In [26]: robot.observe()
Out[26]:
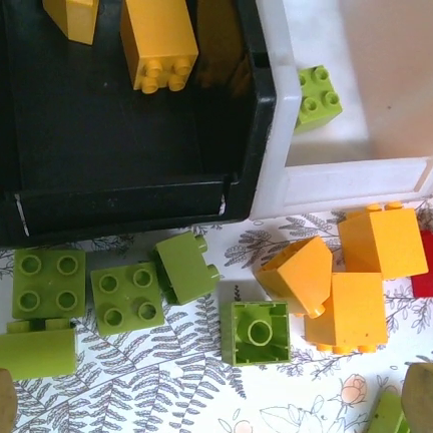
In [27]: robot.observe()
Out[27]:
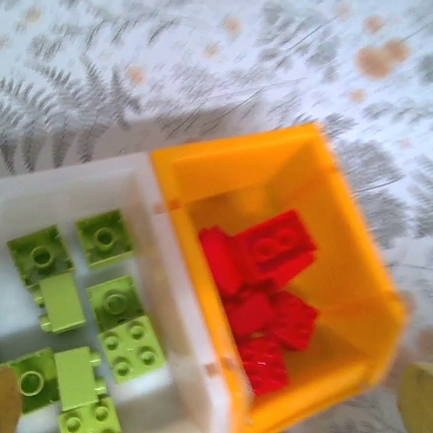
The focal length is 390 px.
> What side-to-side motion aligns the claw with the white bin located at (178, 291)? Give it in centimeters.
Should be 1.4 cm left.
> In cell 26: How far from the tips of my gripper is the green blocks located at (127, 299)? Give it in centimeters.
Looks like 10.0 cm.
